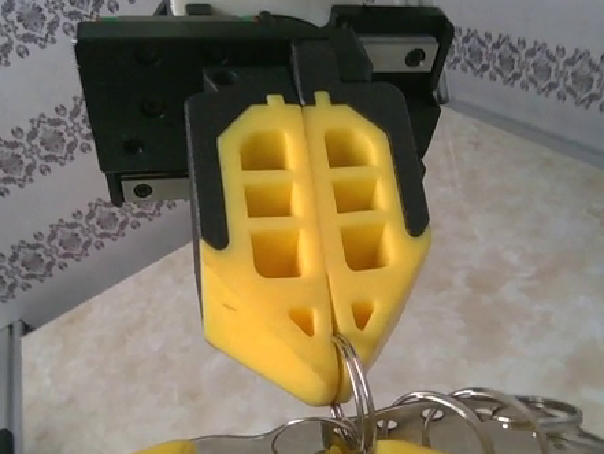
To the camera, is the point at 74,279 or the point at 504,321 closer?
the point at 504,321

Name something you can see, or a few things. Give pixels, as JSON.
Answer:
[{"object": "split ring", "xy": [354, 366]}]

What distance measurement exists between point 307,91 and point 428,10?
5.6 centimetres

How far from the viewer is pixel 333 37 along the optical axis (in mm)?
141

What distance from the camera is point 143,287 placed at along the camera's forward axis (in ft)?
2.393

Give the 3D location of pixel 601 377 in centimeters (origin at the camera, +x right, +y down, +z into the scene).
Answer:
(23.6, 11.9, 42.1)

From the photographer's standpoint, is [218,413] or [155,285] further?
[155,285]

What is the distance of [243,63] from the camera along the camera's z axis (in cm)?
13.9

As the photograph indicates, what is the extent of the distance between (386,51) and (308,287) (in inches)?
3.21

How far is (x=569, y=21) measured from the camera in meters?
0.615

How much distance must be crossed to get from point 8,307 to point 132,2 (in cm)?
45.5

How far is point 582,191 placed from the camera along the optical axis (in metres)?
0.596

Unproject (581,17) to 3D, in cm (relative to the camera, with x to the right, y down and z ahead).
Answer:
(29.8, -22.3, 59.8)

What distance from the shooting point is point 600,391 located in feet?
1.352

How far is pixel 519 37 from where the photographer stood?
69.2cm

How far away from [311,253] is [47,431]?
582 millimetres

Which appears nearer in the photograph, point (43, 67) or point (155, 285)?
point (43, 67)

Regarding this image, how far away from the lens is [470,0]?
74.0 centimetres
